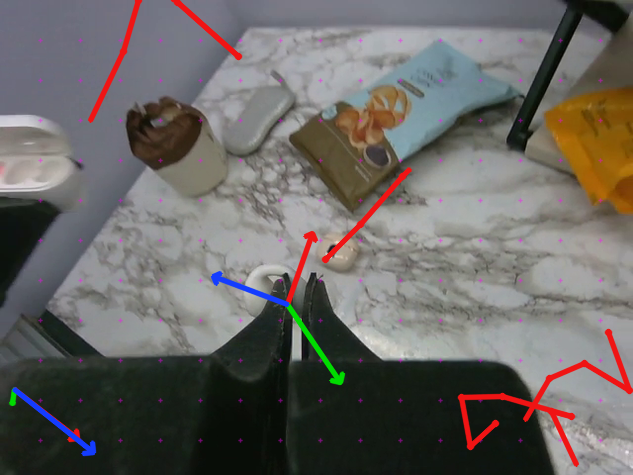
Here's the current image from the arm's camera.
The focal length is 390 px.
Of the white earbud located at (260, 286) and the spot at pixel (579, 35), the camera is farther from the spot at pixel (579, 35).
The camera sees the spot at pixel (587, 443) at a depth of 335 mm.
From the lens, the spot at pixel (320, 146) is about 566 mm away.
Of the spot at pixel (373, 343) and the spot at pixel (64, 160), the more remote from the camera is the spot at pixel (373, 343).
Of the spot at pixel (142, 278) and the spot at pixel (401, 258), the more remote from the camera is the spot at pixel (142, 278).
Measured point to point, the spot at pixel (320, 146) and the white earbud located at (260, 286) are 445 mm apart.
